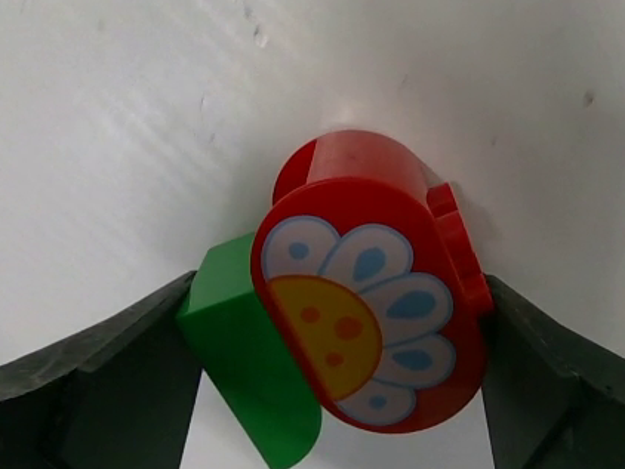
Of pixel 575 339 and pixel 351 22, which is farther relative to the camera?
pixel 351 22

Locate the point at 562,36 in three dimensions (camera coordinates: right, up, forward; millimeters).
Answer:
(53, 42, 117)

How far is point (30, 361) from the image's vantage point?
9.3cm

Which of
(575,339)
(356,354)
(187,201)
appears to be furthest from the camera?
(187,201)

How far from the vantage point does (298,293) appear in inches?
4.56

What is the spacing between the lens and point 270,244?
0.366 feet

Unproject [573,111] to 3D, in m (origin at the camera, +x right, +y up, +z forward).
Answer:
(0.058, 0.027, 0.124)

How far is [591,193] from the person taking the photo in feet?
0.431

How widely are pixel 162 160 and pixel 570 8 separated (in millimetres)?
98

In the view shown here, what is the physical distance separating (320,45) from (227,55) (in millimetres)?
21

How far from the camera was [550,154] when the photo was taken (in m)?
0.129

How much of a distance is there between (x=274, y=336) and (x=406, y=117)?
5.6 cm

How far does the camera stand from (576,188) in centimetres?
13.1

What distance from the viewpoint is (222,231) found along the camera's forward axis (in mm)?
149

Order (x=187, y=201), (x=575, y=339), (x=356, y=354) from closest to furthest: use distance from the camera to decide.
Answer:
(x=575, y=339) → (x=356, y=354) → (x=187, y=201)

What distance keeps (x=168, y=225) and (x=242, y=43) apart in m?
0.050

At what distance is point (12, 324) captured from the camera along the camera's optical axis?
170mm

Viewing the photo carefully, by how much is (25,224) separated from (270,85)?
75 millimetres

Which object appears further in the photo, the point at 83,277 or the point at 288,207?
the point at 83,277

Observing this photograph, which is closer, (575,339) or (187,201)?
(575,339)

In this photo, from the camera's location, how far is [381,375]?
12.4 cm

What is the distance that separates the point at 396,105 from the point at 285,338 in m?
0.056

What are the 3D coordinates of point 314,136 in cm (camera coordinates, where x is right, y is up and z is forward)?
(0.1, 2.3, 13.4)
